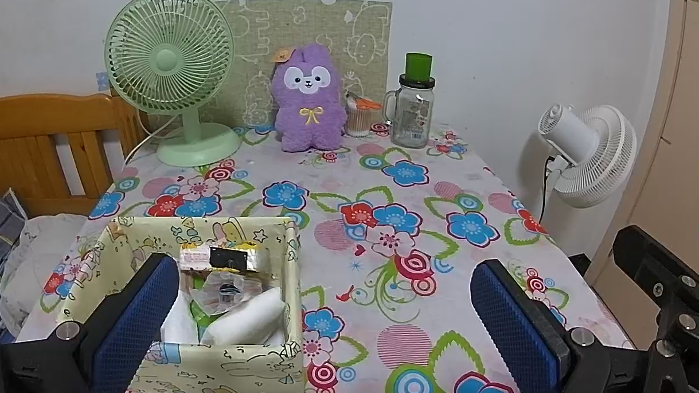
Would nudging the camera rightward bring the yellow cartoon-print fabric box located at (227, 369) closer to the middle of the view?
Answer: No
Which would be the incorrect pick if the instruction was 'take the one on the left in this view', the green lid or the green desk fan located at (173, 77)?
Answer: The green lid
If the white floor fan located at (586, 157) started tipping sideways toward the purple plush toy, which side of the white floor fan located at (586, 157), left or right as the camera sees it, would need a brace?
Answer: Left
If the green lid tows the green desk fan located at (173, 77) behind it, which way is the pair heading in the image, right or left?
Answer: Right
Suppose the picture is spun 180°: on which side of the white floor fan located at (586, 157) does the purple plush toy land, left or right?
Answer: Right
